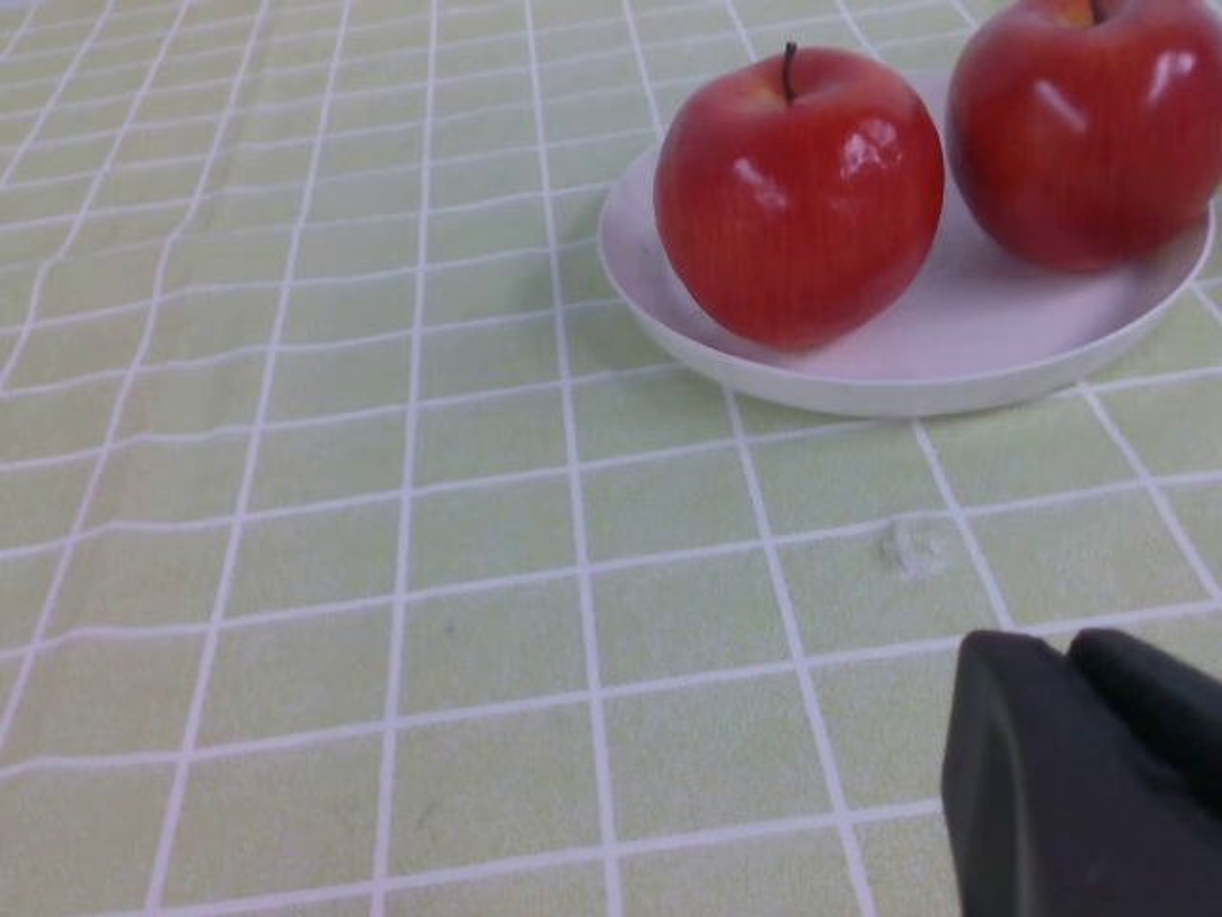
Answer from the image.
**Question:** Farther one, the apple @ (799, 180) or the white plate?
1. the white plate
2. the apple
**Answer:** 1

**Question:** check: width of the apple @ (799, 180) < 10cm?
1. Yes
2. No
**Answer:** 1

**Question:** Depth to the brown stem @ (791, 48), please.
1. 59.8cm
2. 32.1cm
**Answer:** 2

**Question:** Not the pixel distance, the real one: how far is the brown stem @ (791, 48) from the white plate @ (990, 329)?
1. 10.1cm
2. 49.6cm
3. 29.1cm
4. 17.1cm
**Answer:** 1

